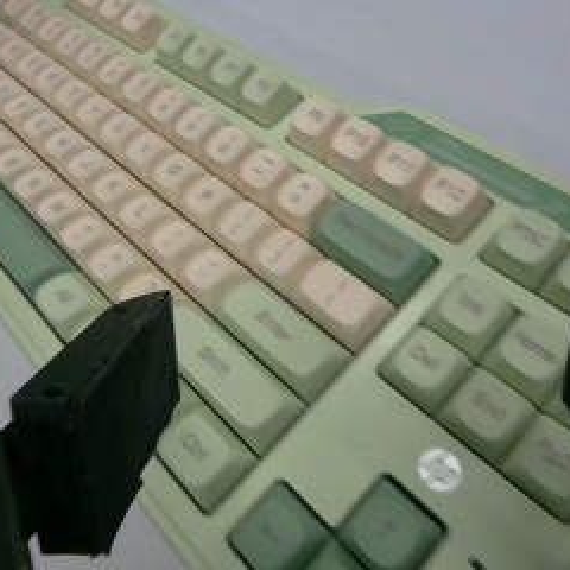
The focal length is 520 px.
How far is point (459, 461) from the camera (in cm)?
12.3
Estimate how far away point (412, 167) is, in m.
0.161
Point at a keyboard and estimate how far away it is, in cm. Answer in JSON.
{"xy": [124, 162], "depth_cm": 19.6}
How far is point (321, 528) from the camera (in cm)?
12.2
